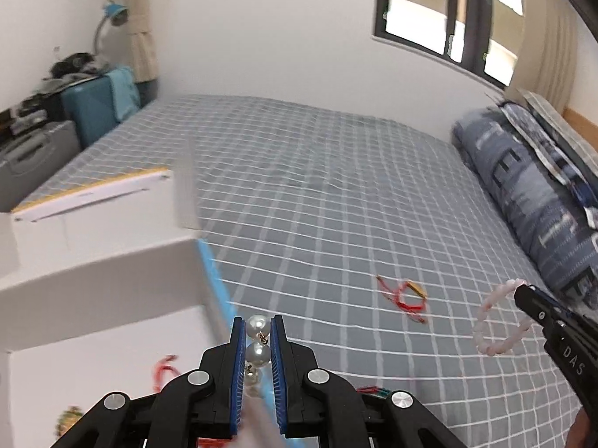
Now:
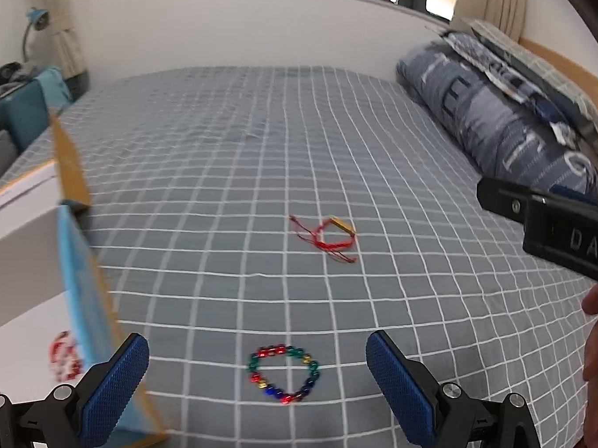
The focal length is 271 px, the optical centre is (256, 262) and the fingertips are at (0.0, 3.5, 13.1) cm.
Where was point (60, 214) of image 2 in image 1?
[201, 246]
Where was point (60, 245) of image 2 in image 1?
[210, 278]
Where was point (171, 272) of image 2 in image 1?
[281, 314]
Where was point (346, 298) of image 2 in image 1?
[420, 352]
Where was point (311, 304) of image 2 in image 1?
[395, 355]
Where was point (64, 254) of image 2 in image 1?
[217, 289]
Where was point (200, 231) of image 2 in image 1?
[302, 278]
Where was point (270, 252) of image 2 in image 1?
[364, 307]
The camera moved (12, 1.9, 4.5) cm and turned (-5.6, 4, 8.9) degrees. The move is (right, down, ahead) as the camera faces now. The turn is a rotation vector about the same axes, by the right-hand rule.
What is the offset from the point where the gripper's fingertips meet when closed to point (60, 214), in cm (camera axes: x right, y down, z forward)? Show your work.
Match in image 1: (201, 246)
Lens distortion: too large to triangulate
Depth by eye ≈ 21.6 cm
Right of the camera ≈ -19.7 cm
Down from the camera ≈ -4.8 cm
Offset = (right, down, depth) - fingertips = (-19.7, -4.8, 21.6) - (0.0, 3.5, 13.1) = (-19.7, -8.3, 8.5) cm
Would closing now pinch that exact spot? no
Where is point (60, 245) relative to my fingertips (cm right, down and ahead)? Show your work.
Match in image 1: (210, 278)
Lens distortion: too large to triangulate
Depth by eye ≈ 19.2 cm
Right of the camera ≈ -17.3 cm
Down from the camera ≈ -1.5 cm
Offset = (right, down, depth) - fingertips = (-17.3, -1.5, 19.2) - (0.0, 3.5, 13.1) = (-17.3, -5.0, 6.1) cm
Would closing now pinch that exact spot? no
